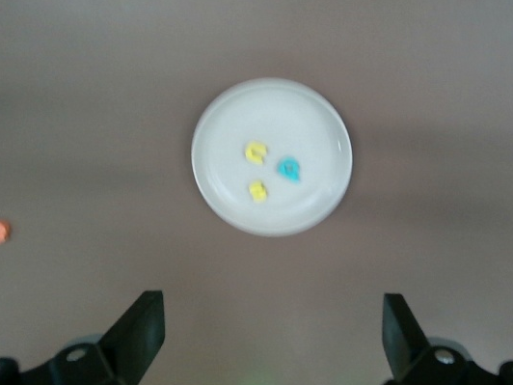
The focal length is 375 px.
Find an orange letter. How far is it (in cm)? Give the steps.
Pixel: (1, 232)
Opposite edges: (1, 219), (1, 244)
Apparent size = 244 - 219 = 25 px
True size: about 3.6 cm
Depth = focal length * true size / apparent size = 375 * 3.6 / 25 = 54.0 cm
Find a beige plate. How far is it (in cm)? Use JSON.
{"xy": [217, 120], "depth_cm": 45.9}
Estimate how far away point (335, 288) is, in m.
0.553
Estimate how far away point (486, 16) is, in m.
0.436
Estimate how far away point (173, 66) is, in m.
0.451
